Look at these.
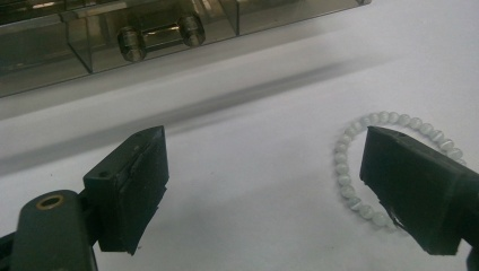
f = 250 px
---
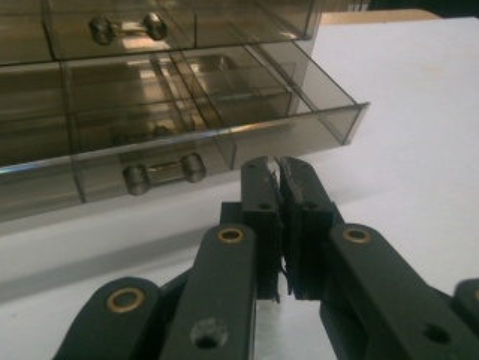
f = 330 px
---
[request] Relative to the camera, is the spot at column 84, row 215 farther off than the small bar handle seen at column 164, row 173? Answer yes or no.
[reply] Yes
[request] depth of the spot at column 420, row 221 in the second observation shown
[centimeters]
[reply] 20.3
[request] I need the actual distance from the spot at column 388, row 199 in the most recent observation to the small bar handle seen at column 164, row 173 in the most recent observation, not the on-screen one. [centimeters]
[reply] 15.1
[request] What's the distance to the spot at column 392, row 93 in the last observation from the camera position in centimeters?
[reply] 32.2
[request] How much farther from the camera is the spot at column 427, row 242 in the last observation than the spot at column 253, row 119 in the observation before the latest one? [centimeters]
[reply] 5.5
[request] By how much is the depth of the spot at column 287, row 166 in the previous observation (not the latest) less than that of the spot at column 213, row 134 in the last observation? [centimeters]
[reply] 2.3
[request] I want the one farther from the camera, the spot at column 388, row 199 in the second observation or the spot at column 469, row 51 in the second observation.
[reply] spot at column 469, row 51 in the second observation
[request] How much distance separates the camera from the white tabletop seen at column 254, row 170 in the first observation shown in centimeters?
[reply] 12.3
